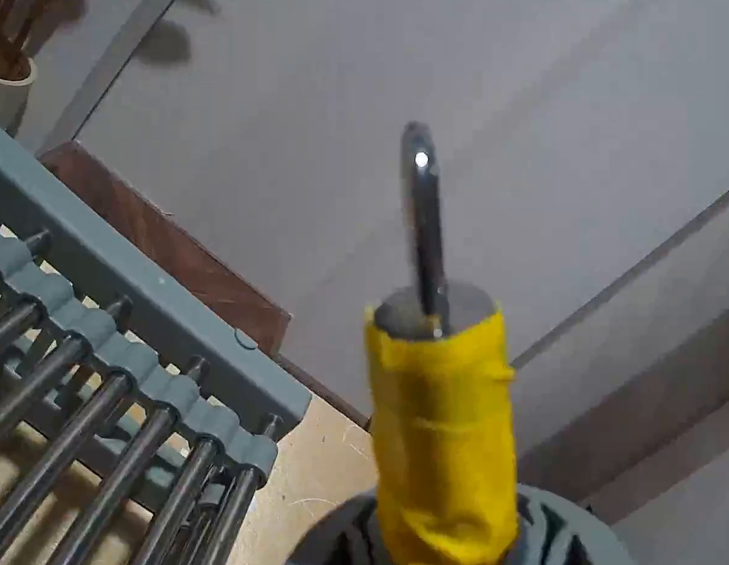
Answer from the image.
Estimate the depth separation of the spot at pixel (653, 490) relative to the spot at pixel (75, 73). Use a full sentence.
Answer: The distance from the camera to the spot at pixel (653, 490) exceeds that to the spot at pixel (75, 73) by 1.5 feet.
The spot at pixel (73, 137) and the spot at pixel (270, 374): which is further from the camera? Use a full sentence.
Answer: In terms of distance to the camera, between the spot at pixel (73, 137) and the spot at pixel (270, 374) the larger belongs to the spot at pixel (73, 137).
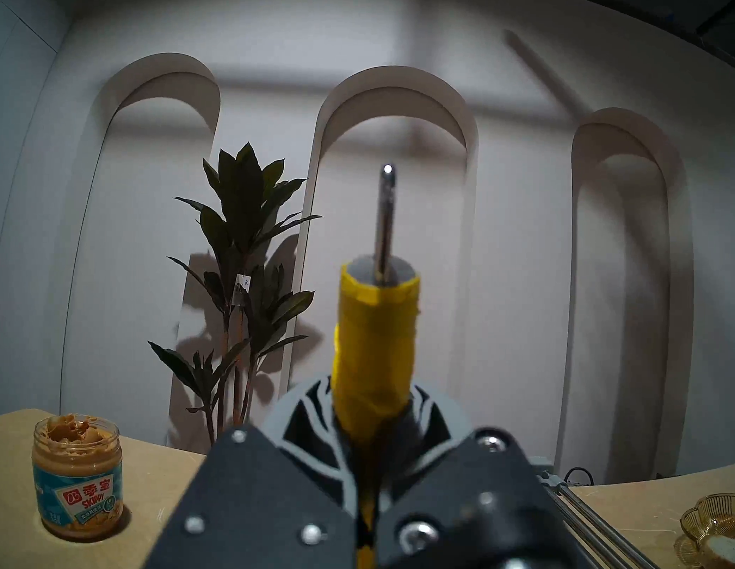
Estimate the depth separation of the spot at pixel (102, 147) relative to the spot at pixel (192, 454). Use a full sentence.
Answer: The distance from the camera to the spot at pixel (102, 147) exceeds that to the spot at pixel (192, 454) by 4.4 feet.
